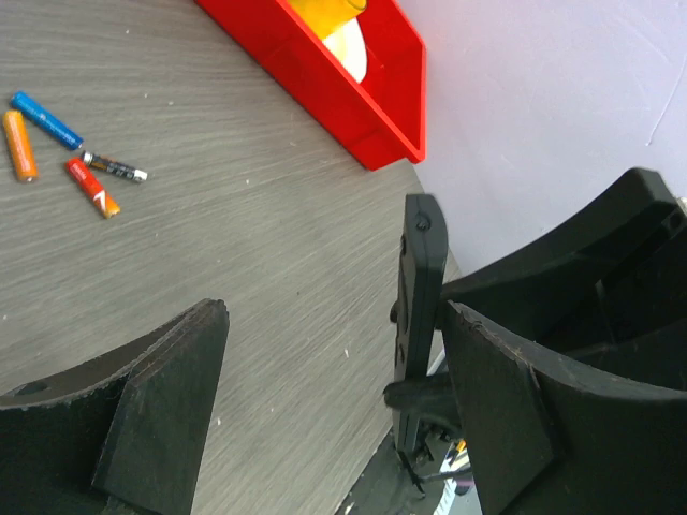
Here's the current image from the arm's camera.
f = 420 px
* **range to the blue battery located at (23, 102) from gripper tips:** 10 inches
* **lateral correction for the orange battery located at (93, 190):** 6 inches to the left
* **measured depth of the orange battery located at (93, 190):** 11 inches
